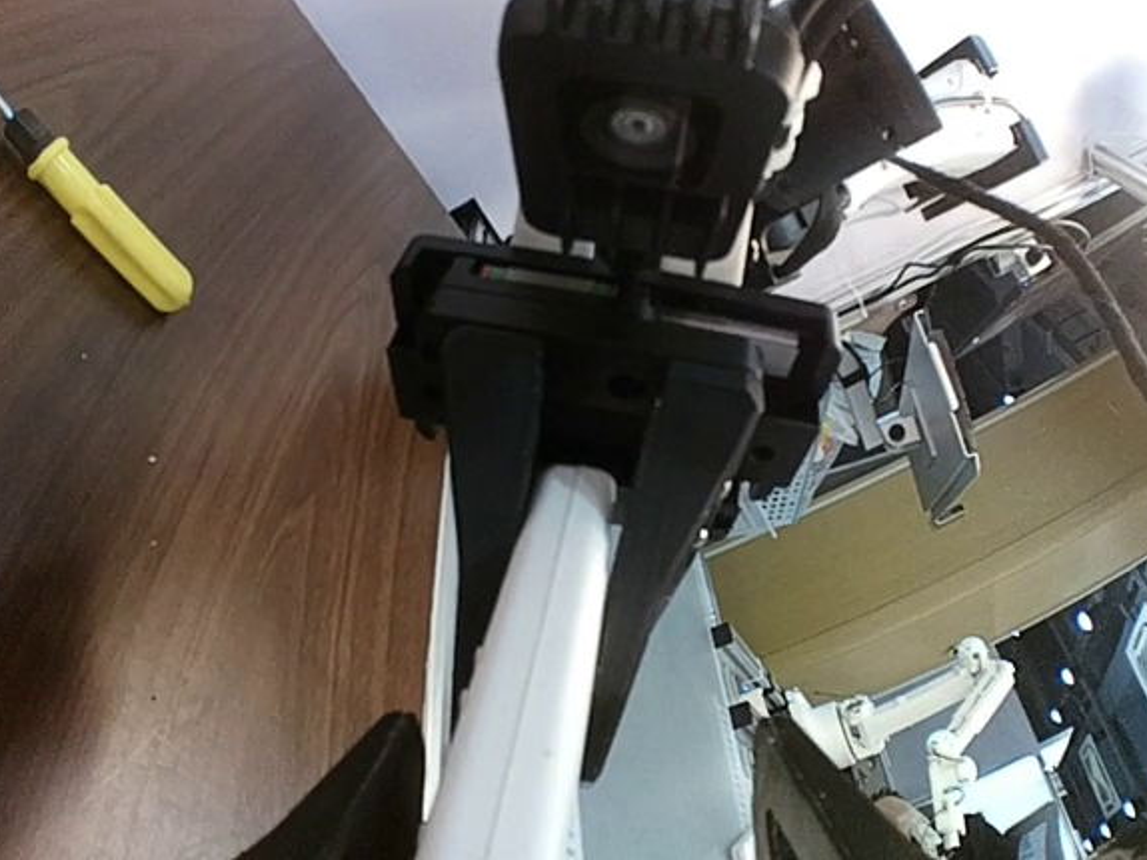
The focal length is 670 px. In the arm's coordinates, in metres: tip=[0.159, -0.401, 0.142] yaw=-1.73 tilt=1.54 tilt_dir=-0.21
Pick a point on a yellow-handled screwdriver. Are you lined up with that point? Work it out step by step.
Yellow-handled screwdriver: pixel (108, 221)
Spot straight below the gripper: (142, 833)
Offset right in the image ≈ -0.136 m
Offset up in the image ≈ 0.142 m
Image right, in the arm's axes = (cos(yaw), sin(yaw)) = (cos(-1.73), sin(-1.73)) = (-0.159, -0.987)
Image up, in the arm's axes = (-sin(yaw), cos(yaw)) = (0.987, -0.159)
Move = offset right * image right + offset up * image up = -0.136 * (-0.159, -0.987) + 0.142 * (0.987, -0.159) = (0.162, 0.112) m
New position = tip + move = (0.159, -0.401) + (0.162, 0.112) = (0.321, -0.289) m
Length of the move = sqrt(0.162^2 + 0.112^2) = 0.197 m
Lined up (within 0.02 m)? 0.197 >= 0.02, so no
